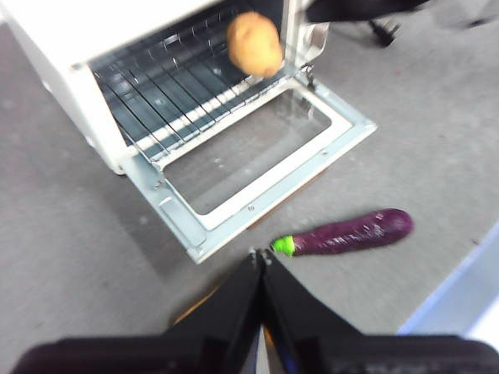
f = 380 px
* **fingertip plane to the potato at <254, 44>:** 40 cm.
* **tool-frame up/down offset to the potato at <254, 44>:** 7 cm up.
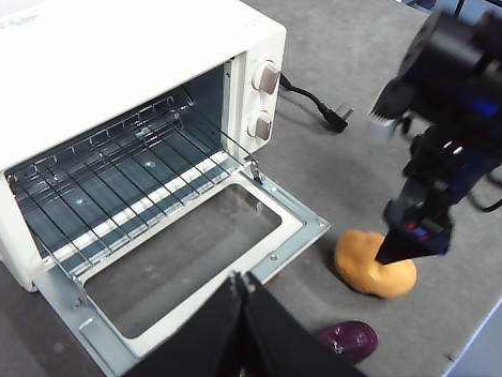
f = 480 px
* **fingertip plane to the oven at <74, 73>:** 37 cm.
